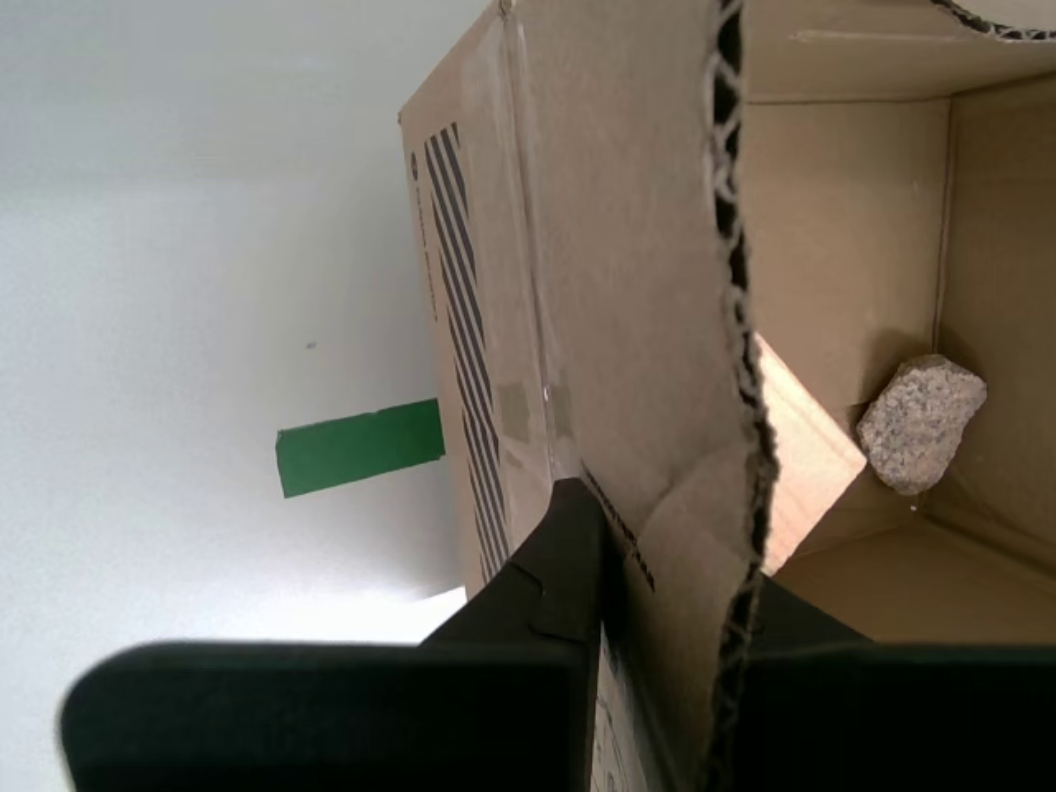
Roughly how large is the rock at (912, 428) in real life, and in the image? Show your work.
Real span ≈ 6.1 cm
Edges: (881, 479), (954, 363)
Span in the image = sqrt((954 - 881)^2 + (479 - 363)^2) = 137 px
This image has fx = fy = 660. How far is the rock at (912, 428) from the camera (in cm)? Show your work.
Distance = focal length * real span / span in the image = 660 * 6.1 / 137 = 29.4 cm
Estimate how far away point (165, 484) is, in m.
0.201
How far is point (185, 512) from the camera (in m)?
0.206
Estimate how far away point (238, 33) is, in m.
0.180
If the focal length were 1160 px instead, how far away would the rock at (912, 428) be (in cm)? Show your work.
Distance = focal length * real span / span in the image = 1160 * 6.1 / 137 = 51.6 cm
